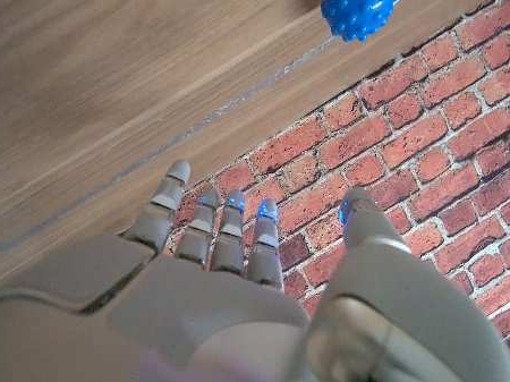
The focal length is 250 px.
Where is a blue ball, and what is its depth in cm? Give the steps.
Location: (355, 17)
Edges: (328, 20), (385, 20)
Apparent size = 385 - 328 = 57 px
Actual size ~ 4.6 cm
Distance from the camera = focal length * actual size / apparent size = 250 * 4.6 / 57 = 20.2 cm
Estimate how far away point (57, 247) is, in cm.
41.3
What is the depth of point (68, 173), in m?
0.253
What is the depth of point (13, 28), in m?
0.122
